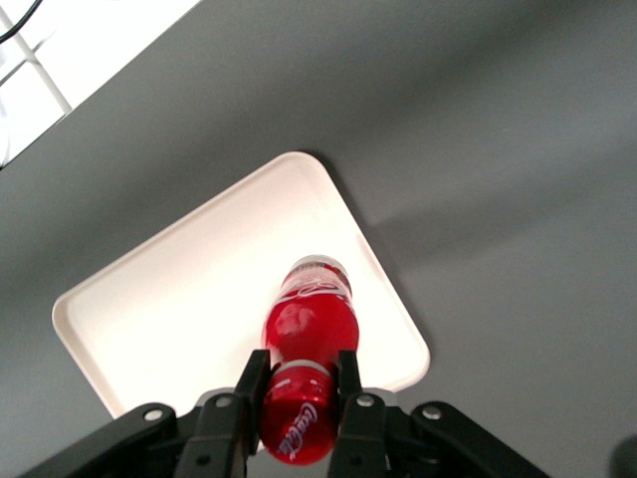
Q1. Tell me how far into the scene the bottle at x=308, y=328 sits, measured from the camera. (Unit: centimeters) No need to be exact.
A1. 17 cm.

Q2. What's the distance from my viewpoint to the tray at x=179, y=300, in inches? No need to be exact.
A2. 16 in.

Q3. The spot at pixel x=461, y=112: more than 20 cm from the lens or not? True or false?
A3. True.

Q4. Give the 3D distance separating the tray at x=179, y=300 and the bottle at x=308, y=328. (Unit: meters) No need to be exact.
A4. 0.28 m.

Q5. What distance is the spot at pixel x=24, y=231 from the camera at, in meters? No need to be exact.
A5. 0.42 m.

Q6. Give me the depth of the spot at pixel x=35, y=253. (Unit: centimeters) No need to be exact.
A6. 42 cm.

